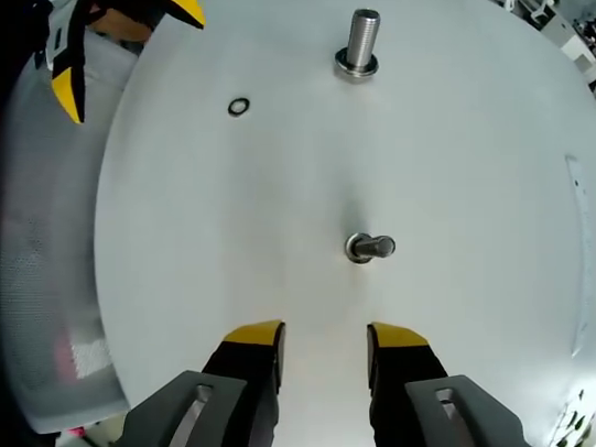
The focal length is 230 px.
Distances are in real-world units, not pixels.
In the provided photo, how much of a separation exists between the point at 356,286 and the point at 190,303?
11.8cm

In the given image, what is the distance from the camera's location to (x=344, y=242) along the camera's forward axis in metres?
0.15

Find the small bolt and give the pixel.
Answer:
(367, 247)

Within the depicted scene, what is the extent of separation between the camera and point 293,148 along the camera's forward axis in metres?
0.16

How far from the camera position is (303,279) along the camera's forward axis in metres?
0.15

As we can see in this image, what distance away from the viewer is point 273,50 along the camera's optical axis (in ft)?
0.58

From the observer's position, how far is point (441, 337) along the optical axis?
0.13m

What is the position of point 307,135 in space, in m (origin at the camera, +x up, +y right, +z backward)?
(0.063, 0.007, -0.161)

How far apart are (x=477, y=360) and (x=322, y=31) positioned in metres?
0.34

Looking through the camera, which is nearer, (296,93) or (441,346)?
(441,346)

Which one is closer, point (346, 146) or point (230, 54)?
point (346, 146)

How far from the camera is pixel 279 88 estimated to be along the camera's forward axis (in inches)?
6.63

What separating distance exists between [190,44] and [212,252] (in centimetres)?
23.6

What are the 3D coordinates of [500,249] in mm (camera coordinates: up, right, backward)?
(-22, 167, -139)

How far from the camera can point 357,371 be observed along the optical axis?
137mm

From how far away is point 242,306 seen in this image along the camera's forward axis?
148 millimetres

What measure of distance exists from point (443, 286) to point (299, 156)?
0.14 metres
